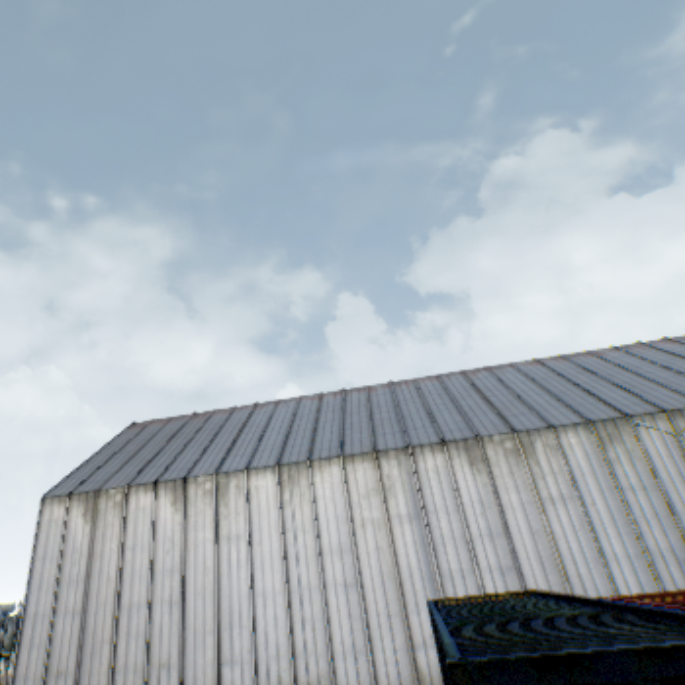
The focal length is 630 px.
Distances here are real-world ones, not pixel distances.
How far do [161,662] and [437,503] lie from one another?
1249 cm

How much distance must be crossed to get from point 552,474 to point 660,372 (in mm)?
10167

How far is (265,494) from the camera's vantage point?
28.2m

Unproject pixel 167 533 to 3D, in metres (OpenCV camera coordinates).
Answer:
(-7.90, 8.31, 27.72)

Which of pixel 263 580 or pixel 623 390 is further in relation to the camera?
pixel 623 390

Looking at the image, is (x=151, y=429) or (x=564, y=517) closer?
(x=564, y=517)

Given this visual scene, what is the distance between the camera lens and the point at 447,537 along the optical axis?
26.6 meters

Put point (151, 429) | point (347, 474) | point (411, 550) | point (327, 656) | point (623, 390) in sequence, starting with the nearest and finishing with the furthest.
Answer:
point (327, 656) < point (411, 550) < point (347, 474) < point (623, 390) < point (151, 429)

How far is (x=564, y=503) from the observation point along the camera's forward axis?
88.0ft

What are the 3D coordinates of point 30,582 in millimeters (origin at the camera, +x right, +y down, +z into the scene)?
(-13987, 10624, 27216)

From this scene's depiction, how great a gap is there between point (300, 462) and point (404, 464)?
4.45 m

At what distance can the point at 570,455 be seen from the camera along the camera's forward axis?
2775 cm

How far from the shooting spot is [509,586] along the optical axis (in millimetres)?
25537

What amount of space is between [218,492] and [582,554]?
1434cm

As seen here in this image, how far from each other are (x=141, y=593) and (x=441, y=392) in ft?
61.7

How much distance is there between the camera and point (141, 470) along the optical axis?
31019mm

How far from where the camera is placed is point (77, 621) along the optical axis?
86.0ft

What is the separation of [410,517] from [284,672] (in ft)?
24.3

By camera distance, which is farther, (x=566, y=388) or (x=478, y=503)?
(x=566, y=388)

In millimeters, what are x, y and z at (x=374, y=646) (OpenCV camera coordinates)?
(815, 10910, 24893)

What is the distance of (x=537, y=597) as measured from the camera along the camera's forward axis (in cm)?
1529

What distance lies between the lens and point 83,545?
27.8m

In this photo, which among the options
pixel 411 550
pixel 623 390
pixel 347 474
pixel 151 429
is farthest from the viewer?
pixel 151 429
